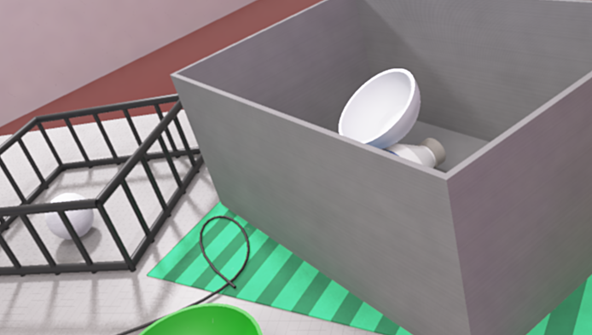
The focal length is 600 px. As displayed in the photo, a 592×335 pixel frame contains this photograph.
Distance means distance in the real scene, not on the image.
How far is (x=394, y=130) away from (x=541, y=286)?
0.198 metres

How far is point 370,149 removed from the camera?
38.6 cm

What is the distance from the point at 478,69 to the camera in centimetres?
63.0

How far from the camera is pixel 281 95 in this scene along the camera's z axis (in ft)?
2.339

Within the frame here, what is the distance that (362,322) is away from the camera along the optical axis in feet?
1.612

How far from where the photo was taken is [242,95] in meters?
0.681

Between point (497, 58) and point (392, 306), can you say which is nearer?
point (392, 306)

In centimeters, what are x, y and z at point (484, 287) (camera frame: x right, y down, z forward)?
(12.2, 7.8, 38.9)

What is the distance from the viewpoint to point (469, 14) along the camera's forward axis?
1.982 ft

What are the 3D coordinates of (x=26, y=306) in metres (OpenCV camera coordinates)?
(-0.293, 0.151, 0.638)

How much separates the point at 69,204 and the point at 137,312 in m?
0.132

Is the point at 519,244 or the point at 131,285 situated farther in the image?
the point at 131,285

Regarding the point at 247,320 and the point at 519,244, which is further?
the point at 247,320

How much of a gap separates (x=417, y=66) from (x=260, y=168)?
0.856 feet

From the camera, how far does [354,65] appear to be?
0.764 metres

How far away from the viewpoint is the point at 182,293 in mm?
588

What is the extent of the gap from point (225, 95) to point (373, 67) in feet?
0.970
